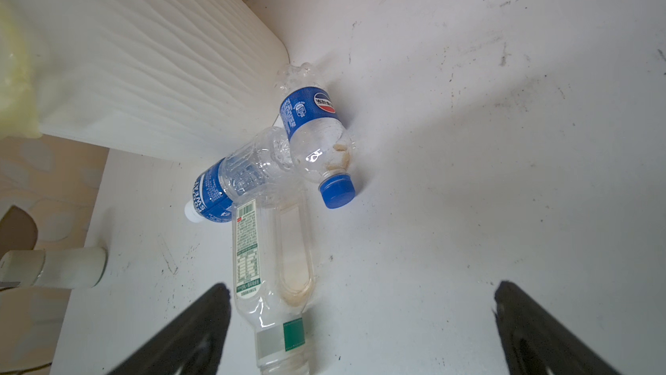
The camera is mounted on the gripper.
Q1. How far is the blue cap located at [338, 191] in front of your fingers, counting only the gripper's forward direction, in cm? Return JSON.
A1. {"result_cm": 13.7}

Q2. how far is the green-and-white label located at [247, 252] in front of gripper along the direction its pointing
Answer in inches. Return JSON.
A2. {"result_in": 4.4}

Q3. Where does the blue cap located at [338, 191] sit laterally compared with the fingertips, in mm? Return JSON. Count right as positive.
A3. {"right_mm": -22}

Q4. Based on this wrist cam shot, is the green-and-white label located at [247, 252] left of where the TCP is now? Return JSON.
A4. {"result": true}

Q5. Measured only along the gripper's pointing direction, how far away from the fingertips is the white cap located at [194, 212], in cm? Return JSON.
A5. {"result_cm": 19.9}

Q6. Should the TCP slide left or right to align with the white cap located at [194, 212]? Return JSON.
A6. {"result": "left"}

